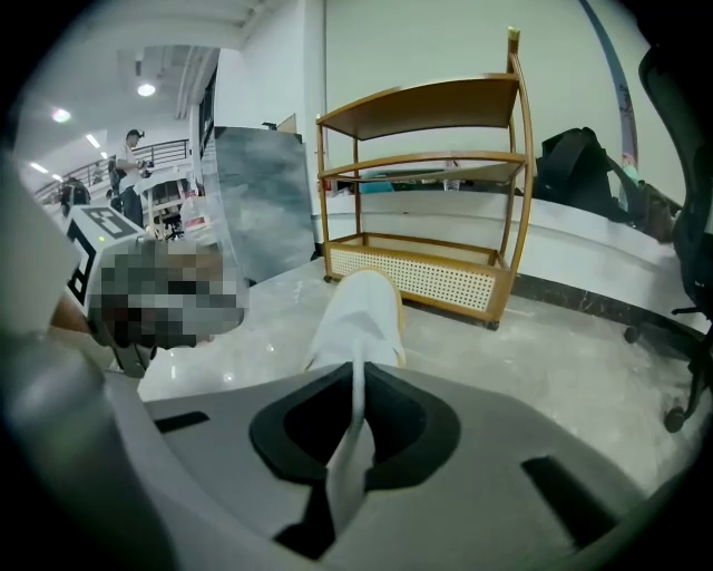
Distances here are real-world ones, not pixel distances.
As the crow flies, point column 481, row 209 to point column 460, row 329 is 449 mm.
From where the picture was taken, point column 329, row 148 is about 934 mm away.
Looking at point column 355, row 184 and point column 460, row 329, what sits nearer the lens is point column 460, row 329.
The depth of point column 481, row 209 is 521 mm.
Point column 507, row 240 is at a depth of 481 mm.
Point column 498, row 389 and point column 218, row 379 differ in depth, and the closer of them is point column 498, row 389.
